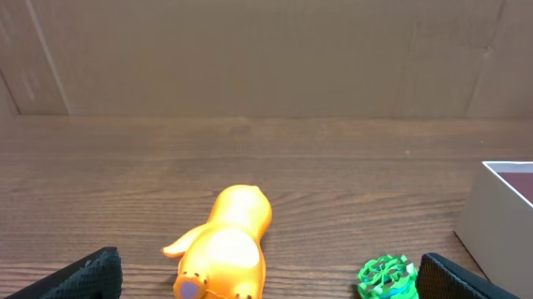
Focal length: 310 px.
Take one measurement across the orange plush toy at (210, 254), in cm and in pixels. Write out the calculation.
Physical size ≈ 7.9 cm
Edge pixels: (164, 254), (262, 254)
Size in the image = 262 − 164 = 98 px
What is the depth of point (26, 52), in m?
0.55
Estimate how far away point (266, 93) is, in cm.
58.6
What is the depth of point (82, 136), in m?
0.54
